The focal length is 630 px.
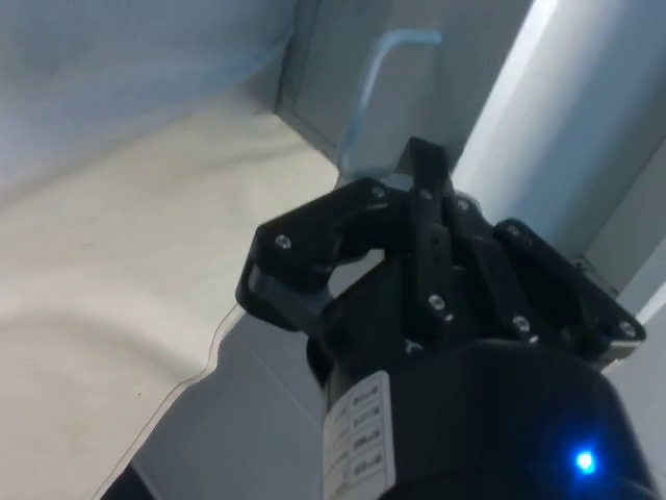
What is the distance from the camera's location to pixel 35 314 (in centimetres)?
53.6

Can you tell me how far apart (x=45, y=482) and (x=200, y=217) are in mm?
373

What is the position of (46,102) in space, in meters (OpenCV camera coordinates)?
(-0.189, -0.104, 0.417)

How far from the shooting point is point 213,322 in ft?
2.44

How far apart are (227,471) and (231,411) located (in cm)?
13.9

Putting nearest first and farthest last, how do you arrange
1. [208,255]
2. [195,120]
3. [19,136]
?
[19,136] < [195,120] < [208,255]

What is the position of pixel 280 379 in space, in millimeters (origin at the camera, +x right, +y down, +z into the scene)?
(-124, 268, 1429)

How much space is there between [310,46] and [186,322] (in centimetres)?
33.3

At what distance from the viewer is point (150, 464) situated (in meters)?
1.65

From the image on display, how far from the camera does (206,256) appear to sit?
654 mm

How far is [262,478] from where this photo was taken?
144.6 centimetres

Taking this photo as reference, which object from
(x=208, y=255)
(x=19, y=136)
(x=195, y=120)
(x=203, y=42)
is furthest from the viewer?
(x=208, y=255)

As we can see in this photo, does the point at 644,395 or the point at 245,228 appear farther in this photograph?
the point at 644,395

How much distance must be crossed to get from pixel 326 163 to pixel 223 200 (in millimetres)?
139

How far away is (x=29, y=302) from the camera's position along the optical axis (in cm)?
52.2

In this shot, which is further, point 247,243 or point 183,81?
point 247,243

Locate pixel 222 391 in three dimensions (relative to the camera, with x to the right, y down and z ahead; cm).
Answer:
(-27.2, 31.2, 152.5)

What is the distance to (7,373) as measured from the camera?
21.98 inches

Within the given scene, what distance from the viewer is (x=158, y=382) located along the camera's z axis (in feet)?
2.45

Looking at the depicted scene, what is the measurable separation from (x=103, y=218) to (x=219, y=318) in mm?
256

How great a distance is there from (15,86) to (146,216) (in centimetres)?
17.5

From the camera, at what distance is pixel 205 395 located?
155.5cm
